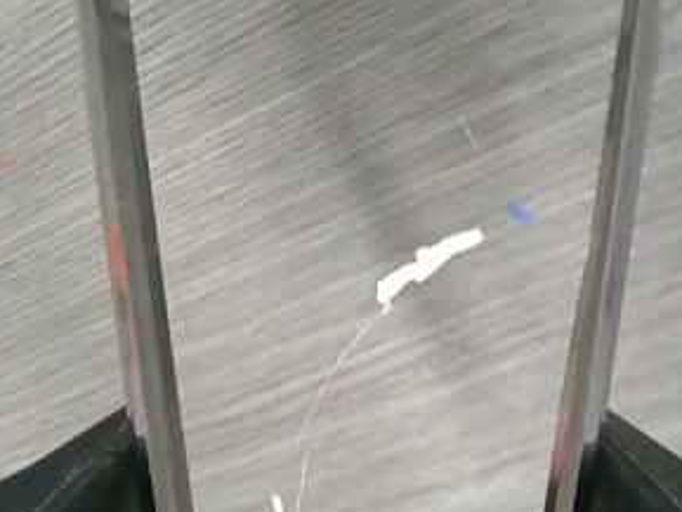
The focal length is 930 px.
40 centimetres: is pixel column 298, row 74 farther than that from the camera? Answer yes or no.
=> no
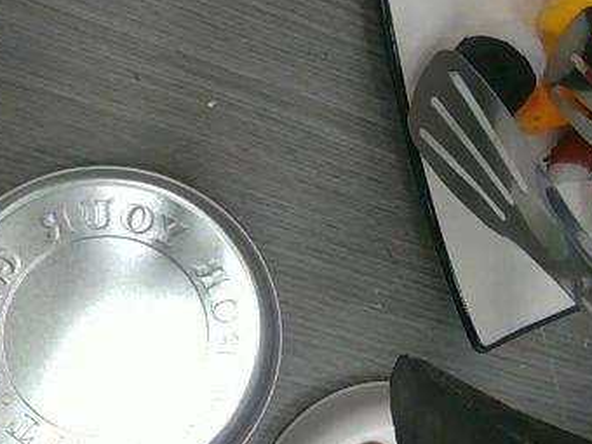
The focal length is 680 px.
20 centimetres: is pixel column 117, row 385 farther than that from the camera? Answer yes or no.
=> yes
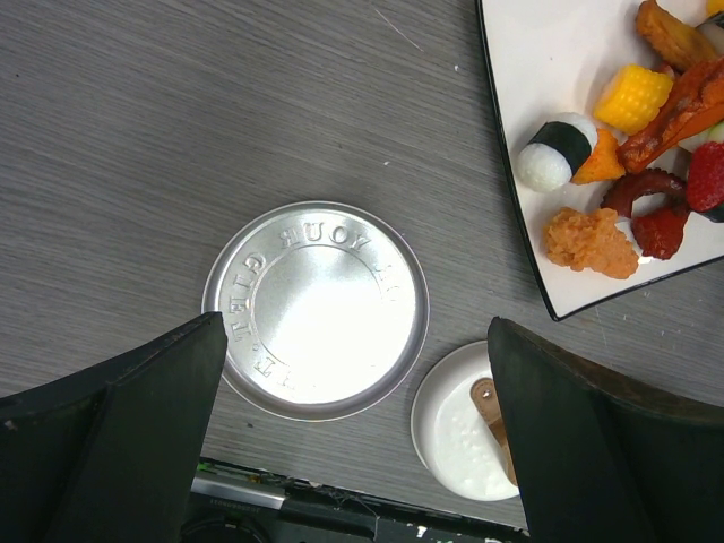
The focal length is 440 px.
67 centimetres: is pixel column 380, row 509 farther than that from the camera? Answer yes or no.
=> no
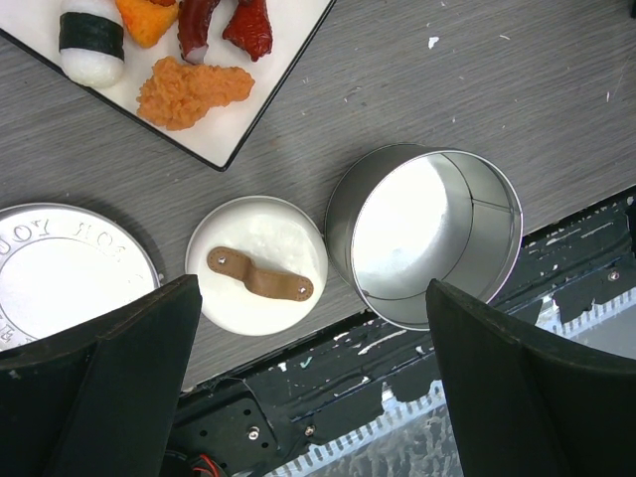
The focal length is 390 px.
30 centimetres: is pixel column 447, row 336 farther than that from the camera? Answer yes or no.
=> no
